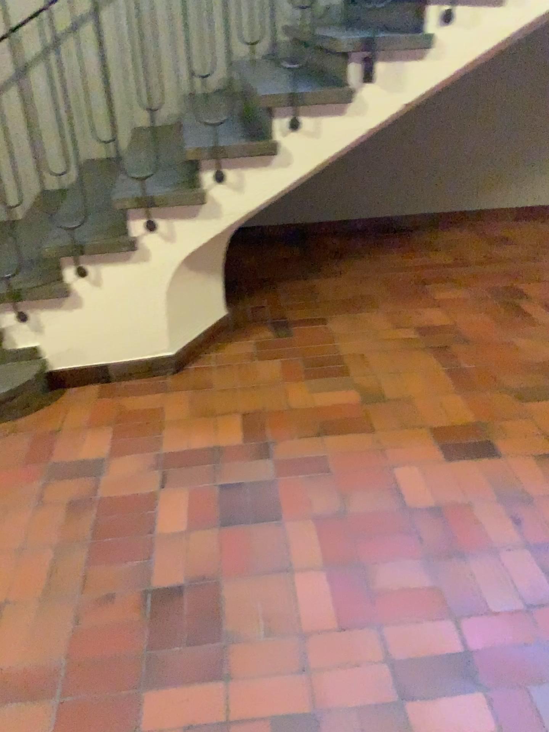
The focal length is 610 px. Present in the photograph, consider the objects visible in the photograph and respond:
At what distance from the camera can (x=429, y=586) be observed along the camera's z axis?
1.70 m

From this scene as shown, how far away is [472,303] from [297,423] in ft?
4.68

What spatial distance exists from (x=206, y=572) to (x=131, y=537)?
284 millimetres

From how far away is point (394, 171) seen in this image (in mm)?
4199

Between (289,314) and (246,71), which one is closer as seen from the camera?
(246,71)

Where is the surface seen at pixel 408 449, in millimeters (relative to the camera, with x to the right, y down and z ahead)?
(499, 334, 2229)

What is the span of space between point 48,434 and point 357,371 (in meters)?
1.32

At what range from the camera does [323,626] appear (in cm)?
161

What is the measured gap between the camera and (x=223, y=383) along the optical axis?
8.75ft

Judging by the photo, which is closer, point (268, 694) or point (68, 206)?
point (268, 694)

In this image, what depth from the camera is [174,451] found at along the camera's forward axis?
89.1 inches

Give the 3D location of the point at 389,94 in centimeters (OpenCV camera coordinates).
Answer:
(44, -101, 233)

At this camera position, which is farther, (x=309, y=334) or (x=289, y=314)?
(x=289, y=314)

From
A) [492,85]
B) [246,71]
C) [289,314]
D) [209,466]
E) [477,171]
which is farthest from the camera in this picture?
[477,171]

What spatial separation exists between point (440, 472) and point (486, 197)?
290 cm

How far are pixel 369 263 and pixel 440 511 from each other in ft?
7.16

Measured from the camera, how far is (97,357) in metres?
2.68

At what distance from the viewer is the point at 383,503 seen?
1.99m

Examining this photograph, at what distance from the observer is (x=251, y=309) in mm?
3307

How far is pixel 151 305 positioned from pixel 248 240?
1757mm

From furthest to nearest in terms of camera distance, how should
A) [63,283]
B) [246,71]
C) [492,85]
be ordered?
[492,85], [246,71], [63,283]

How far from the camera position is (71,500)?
6.74ft

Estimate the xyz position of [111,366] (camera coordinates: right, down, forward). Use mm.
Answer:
(-725, 36, 2715)
